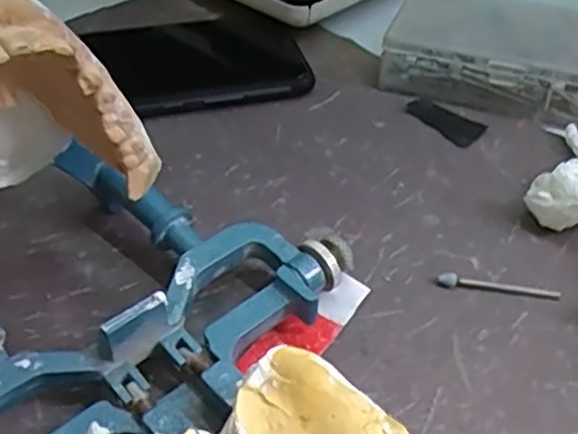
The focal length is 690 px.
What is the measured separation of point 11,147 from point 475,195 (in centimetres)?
17.9

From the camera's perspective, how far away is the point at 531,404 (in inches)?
8.31

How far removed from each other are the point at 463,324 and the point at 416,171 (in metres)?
0.082

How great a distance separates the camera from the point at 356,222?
0.270 metres

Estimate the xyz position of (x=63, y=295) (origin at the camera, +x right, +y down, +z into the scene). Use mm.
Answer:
(-79, 28, 240)

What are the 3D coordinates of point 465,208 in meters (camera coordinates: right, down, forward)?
(0.071, -0.004, 0.277)

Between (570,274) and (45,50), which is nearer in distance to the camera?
(45,50)

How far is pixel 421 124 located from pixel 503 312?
11.3 cm

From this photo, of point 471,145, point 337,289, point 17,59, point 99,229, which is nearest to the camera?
point 17,59

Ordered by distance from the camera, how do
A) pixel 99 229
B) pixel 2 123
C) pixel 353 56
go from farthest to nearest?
pixel 353 56 > pixel 99 229 > pixel 2 123

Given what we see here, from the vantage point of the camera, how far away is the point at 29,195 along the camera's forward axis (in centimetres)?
27.4

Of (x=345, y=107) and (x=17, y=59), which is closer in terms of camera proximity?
(x=17, y=59)

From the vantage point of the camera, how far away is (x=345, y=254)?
0.234 meters

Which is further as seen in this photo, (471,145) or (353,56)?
(353,56)

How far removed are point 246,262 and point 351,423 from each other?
0.099m

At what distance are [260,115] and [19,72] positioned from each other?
16.3cm

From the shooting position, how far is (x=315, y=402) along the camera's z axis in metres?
0.162

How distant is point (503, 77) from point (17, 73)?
21.8 centimetres

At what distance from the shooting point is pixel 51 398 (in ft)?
0.683

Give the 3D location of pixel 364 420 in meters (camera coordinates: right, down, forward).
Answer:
(0.017, 0.047, 0.157)

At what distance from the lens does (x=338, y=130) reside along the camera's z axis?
313mm

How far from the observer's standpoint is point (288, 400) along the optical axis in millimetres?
164

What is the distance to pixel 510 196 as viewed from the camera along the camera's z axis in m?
0.281
